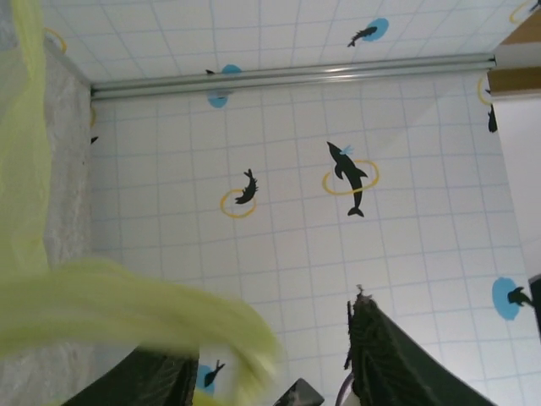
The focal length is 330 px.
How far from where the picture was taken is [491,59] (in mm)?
796

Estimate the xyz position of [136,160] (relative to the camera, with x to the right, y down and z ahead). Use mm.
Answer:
(-305, -102, 758)

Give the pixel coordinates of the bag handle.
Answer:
[127,309]

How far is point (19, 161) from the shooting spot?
46.4cm

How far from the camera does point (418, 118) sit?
2.617ft

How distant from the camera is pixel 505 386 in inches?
28.21

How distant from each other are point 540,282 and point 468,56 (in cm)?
63.0

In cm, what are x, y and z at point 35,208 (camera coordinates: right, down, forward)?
(-34.8, 0.6, 48.8)

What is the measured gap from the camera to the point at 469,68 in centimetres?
79.5

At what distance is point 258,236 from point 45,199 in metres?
0.41

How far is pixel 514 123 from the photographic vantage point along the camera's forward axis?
3.537 feet

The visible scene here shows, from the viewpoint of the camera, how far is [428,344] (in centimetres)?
72.5

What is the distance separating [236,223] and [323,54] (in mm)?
425

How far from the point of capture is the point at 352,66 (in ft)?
2.56

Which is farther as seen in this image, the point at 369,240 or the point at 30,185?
the point at 369,240

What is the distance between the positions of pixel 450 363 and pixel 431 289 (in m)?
0.16

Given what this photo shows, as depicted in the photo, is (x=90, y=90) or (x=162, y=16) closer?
(x=162, y=16)

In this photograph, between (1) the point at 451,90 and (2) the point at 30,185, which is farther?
(1) the point at 451,90
